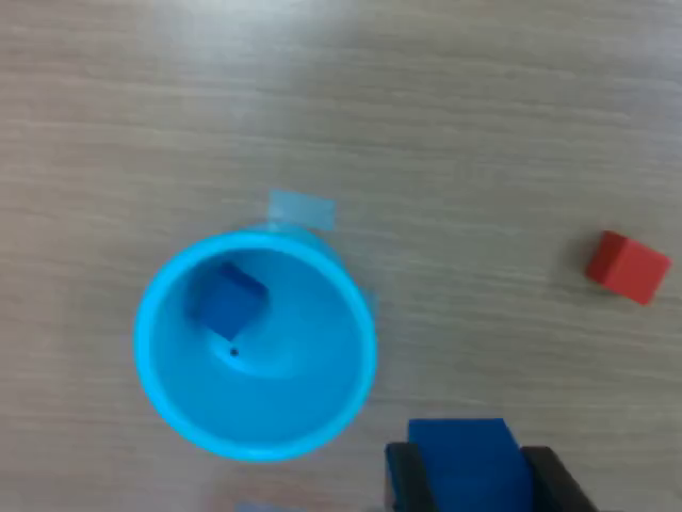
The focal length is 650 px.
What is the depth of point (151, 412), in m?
0.355
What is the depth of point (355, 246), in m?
0.334
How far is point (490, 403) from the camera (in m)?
0.352
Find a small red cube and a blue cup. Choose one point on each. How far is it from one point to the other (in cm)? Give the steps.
Small red cube: at (631, 269), depth ≈ 30.8 cm
Blue cup: at (269, 394), depth ≈ 32.5 cm
Gap across the image ≈ 18.3 cm
Depth gap = 32.5 - 30.8 = 1.7 cm
Straight-line distance = √(gap across the image² + depth gap²) = √(18.3² + 1.7²) = 18.4 cm
